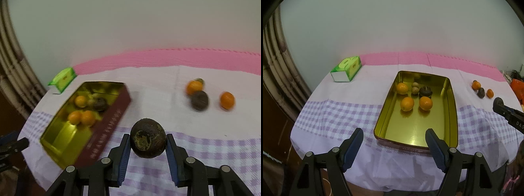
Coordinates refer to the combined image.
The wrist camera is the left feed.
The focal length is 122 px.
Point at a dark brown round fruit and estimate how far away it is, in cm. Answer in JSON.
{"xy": [148, 138], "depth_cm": 10.6}
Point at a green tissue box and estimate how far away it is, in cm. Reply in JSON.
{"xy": [65, 79], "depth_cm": 46.0}
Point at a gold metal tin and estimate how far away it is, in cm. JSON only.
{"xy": [56, 142], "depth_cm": 25.9}
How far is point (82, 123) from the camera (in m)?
0.262
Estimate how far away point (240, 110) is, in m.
0.212
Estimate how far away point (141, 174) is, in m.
0.169
